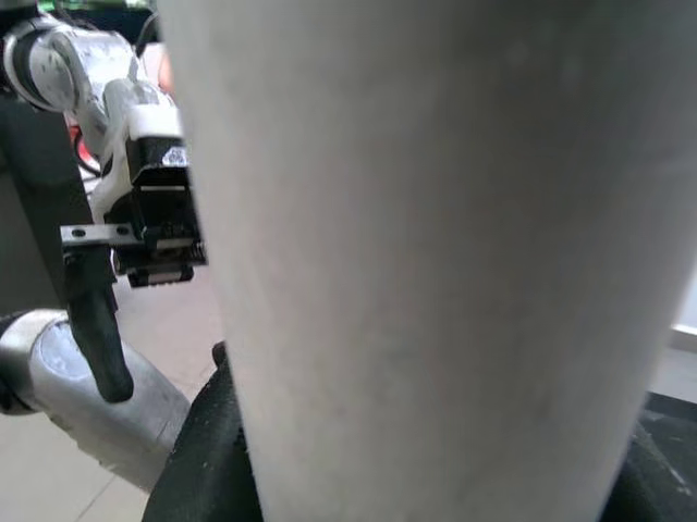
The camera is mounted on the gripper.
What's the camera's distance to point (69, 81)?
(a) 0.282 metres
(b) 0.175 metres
a
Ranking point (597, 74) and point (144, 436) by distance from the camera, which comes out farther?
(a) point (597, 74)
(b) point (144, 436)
b
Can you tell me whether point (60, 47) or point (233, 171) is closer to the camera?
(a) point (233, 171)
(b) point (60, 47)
a
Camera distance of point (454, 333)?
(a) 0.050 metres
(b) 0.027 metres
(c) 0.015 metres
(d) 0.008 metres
a
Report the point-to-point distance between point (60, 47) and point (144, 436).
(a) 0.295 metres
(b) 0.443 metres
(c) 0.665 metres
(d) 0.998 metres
a
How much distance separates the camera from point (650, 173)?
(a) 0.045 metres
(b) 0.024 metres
a
